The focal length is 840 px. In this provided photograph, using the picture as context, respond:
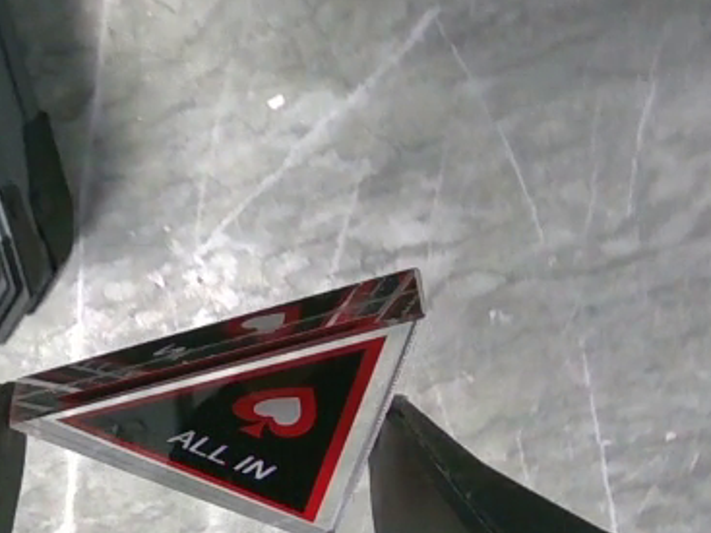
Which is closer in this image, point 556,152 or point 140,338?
point 556,152

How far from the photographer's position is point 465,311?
0.250m

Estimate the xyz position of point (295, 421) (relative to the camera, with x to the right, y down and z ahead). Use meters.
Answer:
(-0.010, 0.025, 0.136)

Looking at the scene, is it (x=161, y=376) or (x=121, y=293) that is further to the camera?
(x=121, y=293)

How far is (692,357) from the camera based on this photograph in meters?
0.255

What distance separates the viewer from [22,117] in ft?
0.671

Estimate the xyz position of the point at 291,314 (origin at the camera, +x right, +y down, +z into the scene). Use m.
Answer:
(-0.011, 0.008, 0.138)

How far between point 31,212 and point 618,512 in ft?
0.657

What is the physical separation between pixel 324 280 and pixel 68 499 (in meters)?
0.122

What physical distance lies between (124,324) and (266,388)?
133 mm

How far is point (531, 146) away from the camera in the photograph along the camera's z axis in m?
0.232

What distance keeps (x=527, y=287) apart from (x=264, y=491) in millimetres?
125

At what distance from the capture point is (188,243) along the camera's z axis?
0.242m

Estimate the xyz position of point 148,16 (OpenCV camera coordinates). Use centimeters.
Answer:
(-5.5, -6.6, 21.9)

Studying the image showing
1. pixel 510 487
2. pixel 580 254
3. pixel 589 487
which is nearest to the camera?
pixel 510 487

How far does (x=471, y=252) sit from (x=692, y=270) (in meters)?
0.059

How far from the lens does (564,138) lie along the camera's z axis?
231 mm

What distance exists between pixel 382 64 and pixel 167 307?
9.4 cm

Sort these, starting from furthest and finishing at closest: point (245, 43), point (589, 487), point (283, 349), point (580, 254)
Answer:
point (589, 487) > point (580, 254) > point (245, 43) > point (283, 349)

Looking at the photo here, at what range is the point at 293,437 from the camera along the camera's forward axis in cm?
13.8

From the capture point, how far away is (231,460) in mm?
140

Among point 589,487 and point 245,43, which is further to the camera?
point 589,487

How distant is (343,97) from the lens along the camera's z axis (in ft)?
0.745
